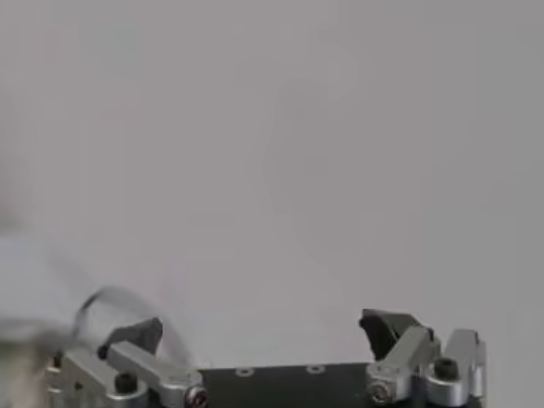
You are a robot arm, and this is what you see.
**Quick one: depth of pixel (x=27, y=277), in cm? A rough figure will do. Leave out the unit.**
74

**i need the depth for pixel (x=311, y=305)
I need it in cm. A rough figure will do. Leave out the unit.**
50

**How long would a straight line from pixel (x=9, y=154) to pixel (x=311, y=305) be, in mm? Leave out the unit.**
609

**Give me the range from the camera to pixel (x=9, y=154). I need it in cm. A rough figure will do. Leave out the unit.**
81

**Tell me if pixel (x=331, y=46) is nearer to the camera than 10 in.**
no

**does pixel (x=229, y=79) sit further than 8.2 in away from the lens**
yes

